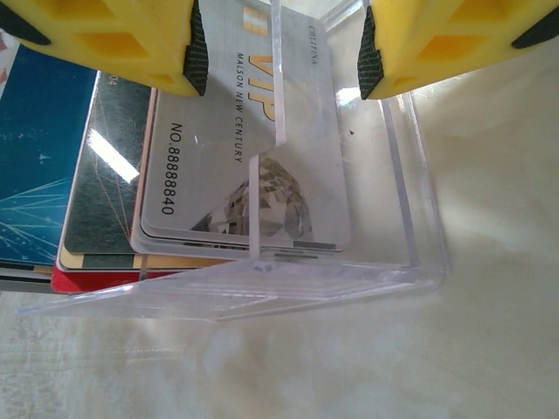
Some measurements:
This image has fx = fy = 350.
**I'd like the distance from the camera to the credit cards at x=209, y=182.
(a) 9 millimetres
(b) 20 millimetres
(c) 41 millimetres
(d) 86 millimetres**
d

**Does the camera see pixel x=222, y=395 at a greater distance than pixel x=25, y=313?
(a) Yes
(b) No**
b

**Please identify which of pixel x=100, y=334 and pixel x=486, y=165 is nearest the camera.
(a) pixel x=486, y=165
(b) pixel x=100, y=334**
a

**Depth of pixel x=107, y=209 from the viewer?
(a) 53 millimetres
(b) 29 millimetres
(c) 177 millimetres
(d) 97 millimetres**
d

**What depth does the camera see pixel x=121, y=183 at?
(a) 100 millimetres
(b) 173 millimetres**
a

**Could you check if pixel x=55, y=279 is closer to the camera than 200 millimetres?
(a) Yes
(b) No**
a

